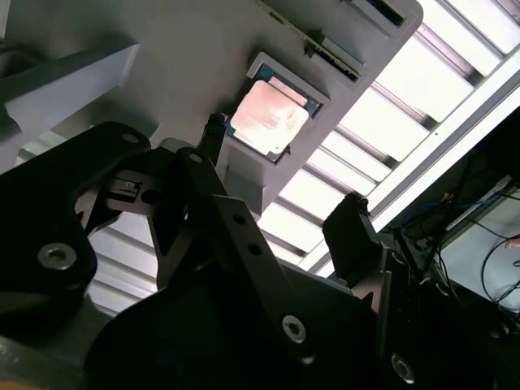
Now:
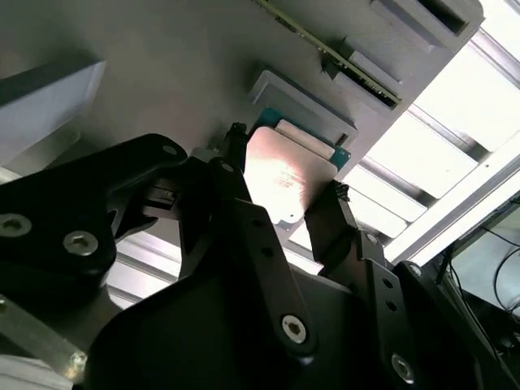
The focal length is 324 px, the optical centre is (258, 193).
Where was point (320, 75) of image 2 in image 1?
[303, 57]
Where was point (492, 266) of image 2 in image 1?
[480, 257]
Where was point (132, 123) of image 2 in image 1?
[157, 93]
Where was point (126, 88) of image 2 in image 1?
[154, 66]
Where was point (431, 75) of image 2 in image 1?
[387, 59]
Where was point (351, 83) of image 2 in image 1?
[323, 62]
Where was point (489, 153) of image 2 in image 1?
[438, 123]
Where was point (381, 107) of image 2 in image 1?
[346, 80]
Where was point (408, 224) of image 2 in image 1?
[377, 184]
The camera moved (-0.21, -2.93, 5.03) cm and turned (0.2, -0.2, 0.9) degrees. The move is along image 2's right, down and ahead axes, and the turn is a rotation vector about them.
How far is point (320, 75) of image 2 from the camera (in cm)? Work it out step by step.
In image 1: (303, 57)
Lens distortion: small
Without the rotation = (303, 57) rotated by (-0.2, 0.2, -0.9) degrees = (302, 58)
Shift in x = 302 - 320 = -18 px
Pixels from centre = 302 - 258 = 44 px
Depth = (focal length * move right - pixels from centre * move ahead) / shift = (324 * (-0.21) - 44 * 5.03) / (-18) = (-68.04 - 221.32) / (-18) = -289.36 / (-18) = 16.1 cm
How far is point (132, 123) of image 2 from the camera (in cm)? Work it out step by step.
In image 1: (157, 93)
Lens distortion: small
Without the rotation = (157, 93) rotated by (-0.2, 0.2, -0.9) degrees = (157, 96)
Shift in y = 96 - 123 = -27 px
Pixels from centre = 96 - 193 = -97 px
Depth = (focal length * move down - pixels from centre * move ahead) / shift = (324 * (-2.93) - (-97) * 5.03) / (-27) = (-949.32 - (-487.91)) / (-27) = -461.41 / (-27) = 17.1 cm
